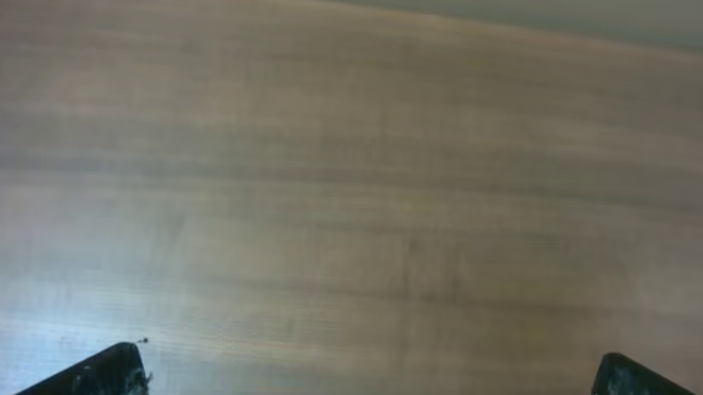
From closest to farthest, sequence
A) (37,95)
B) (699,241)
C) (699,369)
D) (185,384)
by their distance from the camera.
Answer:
(185,384) < (699,369) < (699,241) < (37,95)

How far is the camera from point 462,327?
31.4 centimetres

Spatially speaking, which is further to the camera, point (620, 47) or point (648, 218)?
point (620, 47)

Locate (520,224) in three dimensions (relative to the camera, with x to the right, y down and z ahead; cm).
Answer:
(13.4, 2.1, 36.7)

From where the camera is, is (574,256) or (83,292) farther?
(574,256)

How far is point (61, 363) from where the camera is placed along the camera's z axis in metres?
0.284

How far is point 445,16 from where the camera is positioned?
0.518 meters

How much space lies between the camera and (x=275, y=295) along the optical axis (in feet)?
1.043

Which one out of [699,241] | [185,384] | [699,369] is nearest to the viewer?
[185,384]

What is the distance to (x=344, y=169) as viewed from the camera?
1.261 ft

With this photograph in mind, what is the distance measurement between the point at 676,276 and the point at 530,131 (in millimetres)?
169

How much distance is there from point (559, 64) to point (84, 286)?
18.71 inches

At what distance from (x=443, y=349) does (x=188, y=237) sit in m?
0.193

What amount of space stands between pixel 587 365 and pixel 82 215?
0.366 metres

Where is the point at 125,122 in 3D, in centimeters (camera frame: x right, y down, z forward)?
(-18.4, -6.1, 39.4)

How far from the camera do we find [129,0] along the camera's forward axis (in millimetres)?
487

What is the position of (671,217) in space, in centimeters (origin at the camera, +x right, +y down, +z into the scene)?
(27.3, 1.7, 38.4)

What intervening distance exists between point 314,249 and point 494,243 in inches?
5.38

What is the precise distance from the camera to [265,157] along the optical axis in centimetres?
38.5

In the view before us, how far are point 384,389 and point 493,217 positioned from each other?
0.161 metres

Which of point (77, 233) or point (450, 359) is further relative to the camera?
point (77, 233)

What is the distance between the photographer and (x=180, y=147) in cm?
38.4

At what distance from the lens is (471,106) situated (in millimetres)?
439
